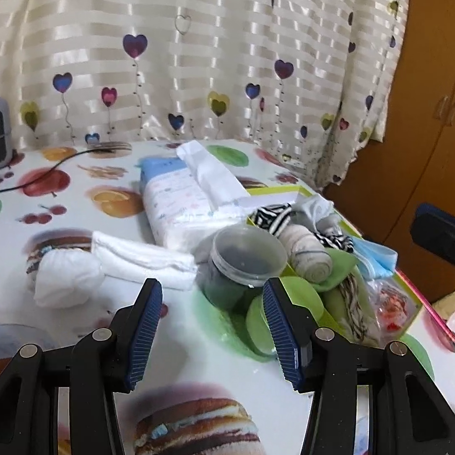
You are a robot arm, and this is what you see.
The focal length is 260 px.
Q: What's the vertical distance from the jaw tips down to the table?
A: 105 millimetres
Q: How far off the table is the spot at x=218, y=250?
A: 58 millimetres
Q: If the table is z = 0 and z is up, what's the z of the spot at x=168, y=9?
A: 303 millimetres
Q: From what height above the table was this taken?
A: 209 millimetres
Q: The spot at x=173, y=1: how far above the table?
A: 326 millimetres
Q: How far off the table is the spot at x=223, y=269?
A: 51 millimetres
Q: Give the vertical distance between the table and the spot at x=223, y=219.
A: 61 millimetres
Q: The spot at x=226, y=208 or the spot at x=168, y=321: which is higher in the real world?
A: the spot at x=226, y=208
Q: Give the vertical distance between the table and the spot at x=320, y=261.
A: 55 millimetres
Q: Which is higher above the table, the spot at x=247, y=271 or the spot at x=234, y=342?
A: the spot at x=247, y=271
